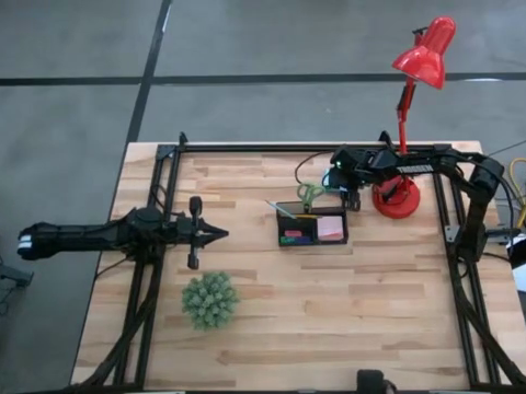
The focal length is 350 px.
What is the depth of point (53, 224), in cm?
83.2
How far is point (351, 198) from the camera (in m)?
1.031
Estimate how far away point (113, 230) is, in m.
0.852
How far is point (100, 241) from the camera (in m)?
0.859
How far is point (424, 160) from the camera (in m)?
0.769
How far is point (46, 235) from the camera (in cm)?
81.9
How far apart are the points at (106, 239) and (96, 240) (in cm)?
3.1
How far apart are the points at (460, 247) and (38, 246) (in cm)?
105.9
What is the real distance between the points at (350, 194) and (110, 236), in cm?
65.4
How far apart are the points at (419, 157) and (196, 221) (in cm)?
57.4
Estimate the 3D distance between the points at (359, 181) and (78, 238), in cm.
72.1
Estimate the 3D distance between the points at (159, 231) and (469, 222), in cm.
74.8
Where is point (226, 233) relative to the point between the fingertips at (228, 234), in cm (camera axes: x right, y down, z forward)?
-0.4, -0.4, -0.7
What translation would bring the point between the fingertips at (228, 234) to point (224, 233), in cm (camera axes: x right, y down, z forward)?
-1.0, -0.4, -0.9
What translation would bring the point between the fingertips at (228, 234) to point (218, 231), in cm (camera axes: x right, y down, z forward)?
-2.3, -1.0, -1.2
